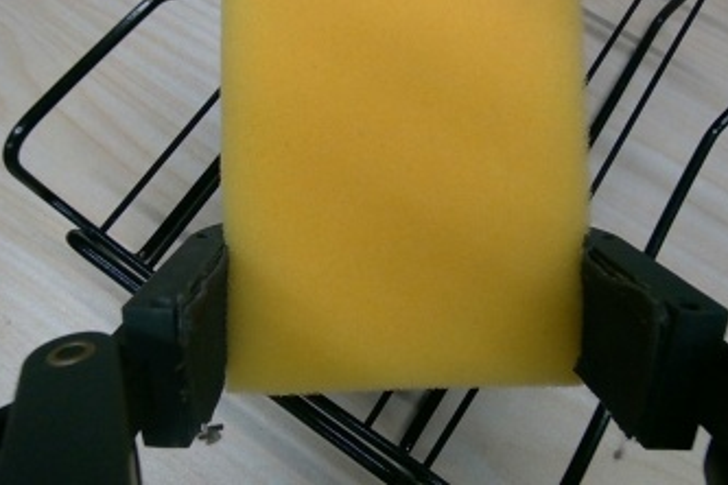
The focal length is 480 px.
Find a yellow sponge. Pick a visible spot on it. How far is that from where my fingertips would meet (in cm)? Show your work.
Where the fingertips would meet: at (395, 250), depth ≈ 11.2 cm
Yellow sponge: at (405, 173), depth ≈ 8.8 cm
Forward = object depth - fingertip depth = 8.8 - 11.2 = -2.4 cm
Right of the fingertips ≈ 0.0 cm
Down from the fingertips ≈ -1.6 cm
Straight-line distance = √(forward² + right² + down²) = √((-2.4)² + 0.0² + (-1.6)²) = 2.9 cm
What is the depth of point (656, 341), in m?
0.068
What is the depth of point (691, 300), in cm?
6.8
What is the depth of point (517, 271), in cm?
8.8
